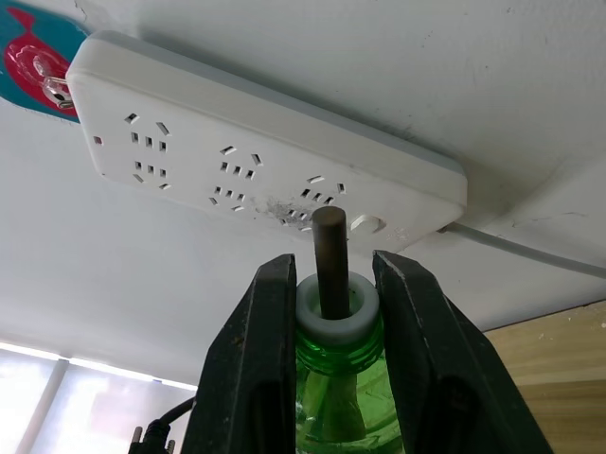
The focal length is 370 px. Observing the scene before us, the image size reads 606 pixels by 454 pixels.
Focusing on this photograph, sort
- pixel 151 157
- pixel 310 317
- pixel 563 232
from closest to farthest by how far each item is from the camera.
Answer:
pixel 310 317, pixel 151 157, pixel 563 232

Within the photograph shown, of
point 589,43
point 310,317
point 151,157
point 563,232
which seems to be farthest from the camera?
point 563,232

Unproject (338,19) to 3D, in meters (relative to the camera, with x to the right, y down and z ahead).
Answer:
(0.011, -0.066, 0.120)

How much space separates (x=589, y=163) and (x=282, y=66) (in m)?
0.137

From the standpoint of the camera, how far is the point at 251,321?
0.069 meters

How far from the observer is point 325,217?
0.255 ft

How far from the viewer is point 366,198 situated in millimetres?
160

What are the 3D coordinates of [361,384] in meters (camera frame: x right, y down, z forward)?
(0.014, 0.038, 0.090)

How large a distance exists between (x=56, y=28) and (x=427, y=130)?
149 mm

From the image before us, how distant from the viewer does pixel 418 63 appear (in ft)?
0.426

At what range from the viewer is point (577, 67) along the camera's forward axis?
0.121 m

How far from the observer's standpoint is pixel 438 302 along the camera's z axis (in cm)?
7.2

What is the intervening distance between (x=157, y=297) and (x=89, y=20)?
0.342 meters

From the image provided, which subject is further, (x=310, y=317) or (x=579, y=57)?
(x=579, y=57)

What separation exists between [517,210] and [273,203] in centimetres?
12.9

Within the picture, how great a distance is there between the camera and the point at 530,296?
292mm

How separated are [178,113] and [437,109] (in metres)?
0.099

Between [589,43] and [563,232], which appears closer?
[589,43]

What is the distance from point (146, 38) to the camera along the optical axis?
5.32 inches

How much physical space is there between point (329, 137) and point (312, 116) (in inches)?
0.40

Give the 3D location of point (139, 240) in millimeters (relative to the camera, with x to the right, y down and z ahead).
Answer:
(-127, 12, 289)

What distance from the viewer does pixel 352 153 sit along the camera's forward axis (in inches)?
5.61
